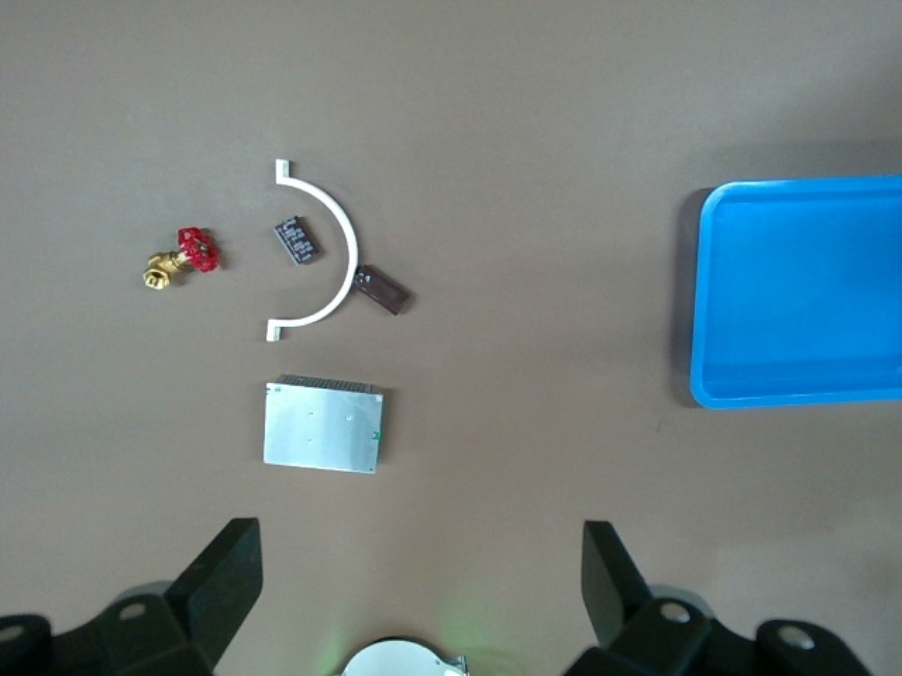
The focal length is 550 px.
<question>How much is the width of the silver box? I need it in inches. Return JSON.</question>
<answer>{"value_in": 5.2}</answer>
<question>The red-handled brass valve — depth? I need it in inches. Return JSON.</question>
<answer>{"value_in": 22.4}</answer>
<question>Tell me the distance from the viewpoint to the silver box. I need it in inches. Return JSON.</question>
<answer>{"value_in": 24.4}</answer>
